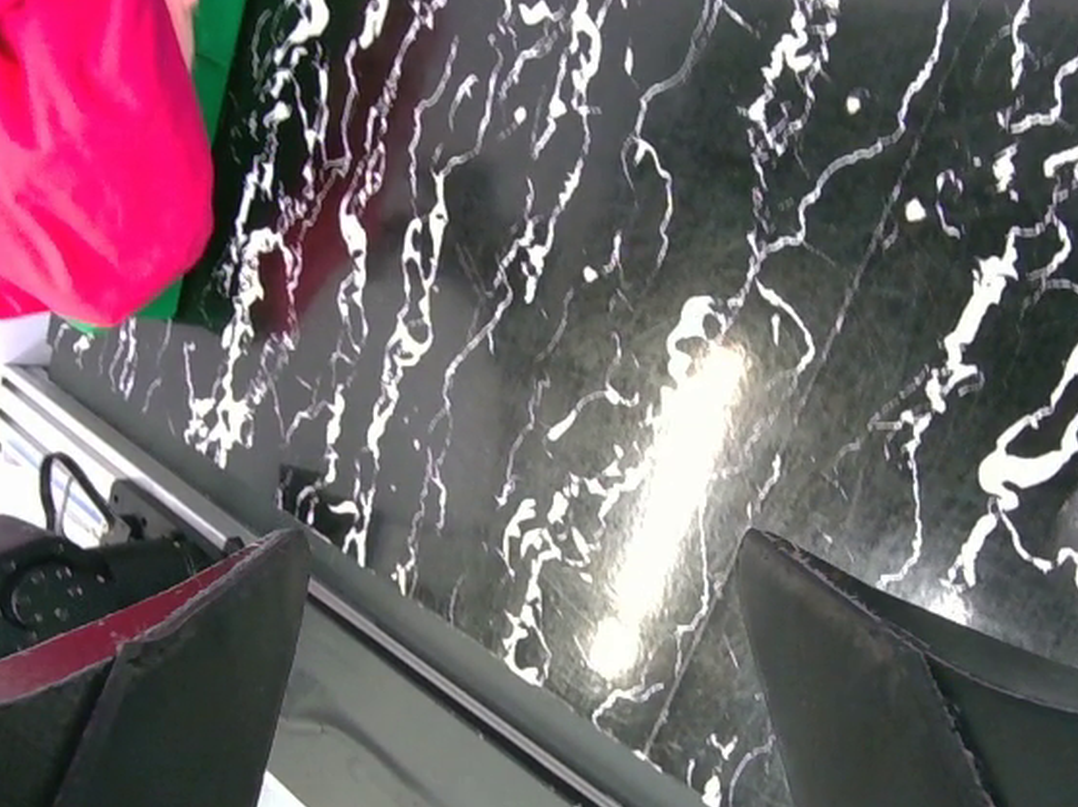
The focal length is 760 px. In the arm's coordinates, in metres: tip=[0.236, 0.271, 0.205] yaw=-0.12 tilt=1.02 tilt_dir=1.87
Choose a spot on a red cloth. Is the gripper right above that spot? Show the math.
Red cloth: pixel (59, 153)
Where the gripper would land: (786, 504)
Error right in the image ≈ -0.331 m
Error up in the image ≈ 0.183 m
Image right, in the arm's axes = (cos(yaw), sin(yaw)) = (cos(-0.12), sin(-0.12)) = (0.993, -0.120)
Image up, in the arm's axes = (-sin(yaw), cos(yaw)) = (0.120, 0.993)
Move = error right * image right + error up * image up = -0.331 * (0.993, -0.120) + 0.183 * (0.120, 0.993) = (-0.307, 0.221) m
Target = tip + move = (0.236, 0.271) + (-0.307, 0.221) = (-0.071, 0.492) m
Distance to move = sqrt((-0.307)^2 + 0.221^2) = 0.378 m
Lined up (within 0.02 m)? 0.378 >= 0.02, so no
